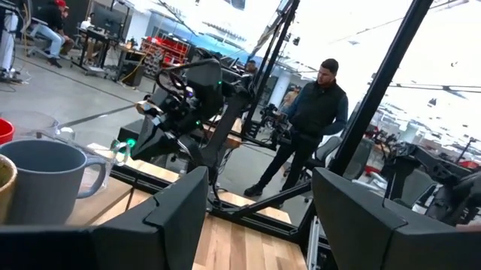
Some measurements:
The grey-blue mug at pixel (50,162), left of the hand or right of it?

Left, judging by the image.

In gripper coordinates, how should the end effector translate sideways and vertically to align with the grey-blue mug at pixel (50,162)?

You'd move 26.8 centimeters left and 8.7 centimeters down.

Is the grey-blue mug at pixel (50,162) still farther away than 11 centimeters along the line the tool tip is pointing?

Yes.

